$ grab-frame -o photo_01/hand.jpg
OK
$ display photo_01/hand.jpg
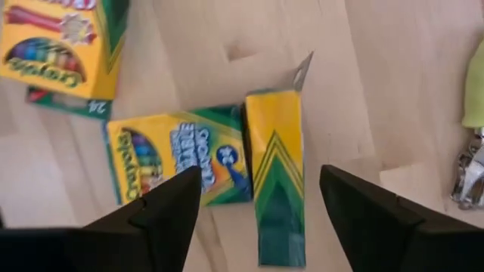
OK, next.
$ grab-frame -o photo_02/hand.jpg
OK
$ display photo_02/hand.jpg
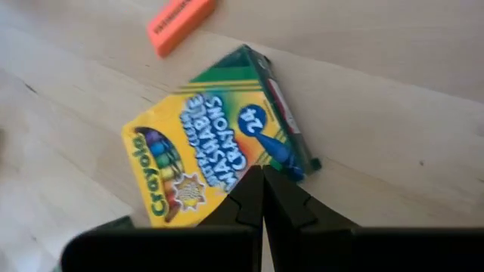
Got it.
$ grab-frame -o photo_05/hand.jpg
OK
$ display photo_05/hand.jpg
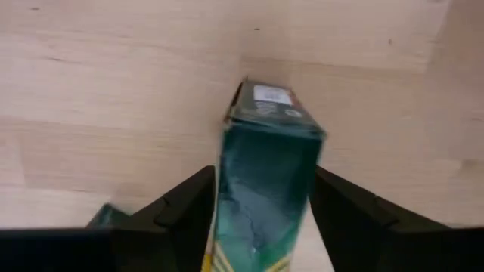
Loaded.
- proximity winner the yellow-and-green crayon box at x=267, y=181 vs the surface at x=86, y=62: yellow-and-green crayon box at x=267, y=181
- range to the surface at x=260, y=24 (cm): 12
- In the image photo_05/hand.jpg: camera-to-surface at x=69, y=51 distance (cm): 13
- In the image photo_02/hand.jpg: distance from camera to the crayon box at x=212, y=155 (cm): 13
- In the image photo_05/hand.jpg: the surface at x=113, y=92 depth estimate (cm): 13
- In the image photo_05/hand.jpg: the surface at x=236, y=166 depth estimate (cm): 7
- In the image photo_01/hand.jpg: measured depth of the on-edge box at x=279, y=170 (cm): 13
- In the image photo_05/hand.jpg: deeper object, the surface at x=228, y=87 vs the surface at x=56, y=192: surface at x=56, y=192
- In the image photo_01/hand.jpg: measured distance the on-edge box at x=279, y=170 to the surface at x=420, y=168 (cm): 14
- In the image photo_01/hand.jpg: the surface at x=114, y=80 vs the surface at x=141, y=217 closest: surface at x=141, y=217
